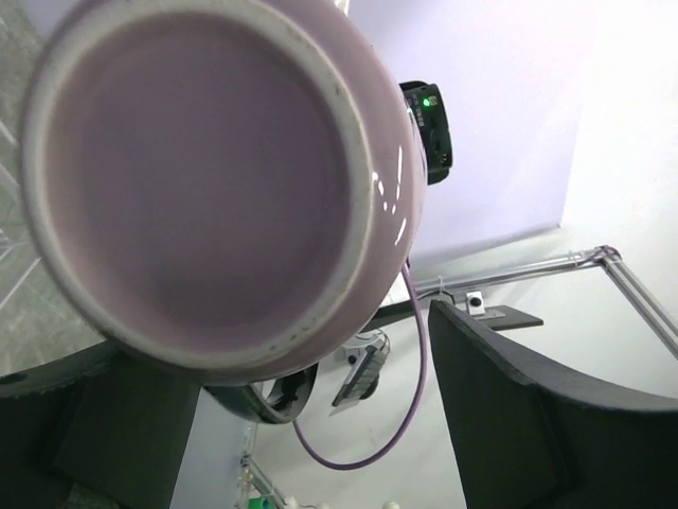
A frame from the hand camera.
(1) Taking the spot at pixel 521,489 as the reference, how far behind it is the spot at pixel 474,393 in depth?
Options: 2.1 in | 1.0 in | 0.5 in
Solution: 1.0 in
(2) How far away does the spot at pixel 371,401 sit from the point where this was shot?
Options: 55.8 in | 35.0 in | 22.0 in | 88.8 in
Solution: 55.8 in
(3) Taking depth into account, what's the distance between the spot at pixel 352,432 and the spot at pixel 335,99?
Options: 63.3 in | 158.9 in | 100.3 in
Solution: 63.3 in
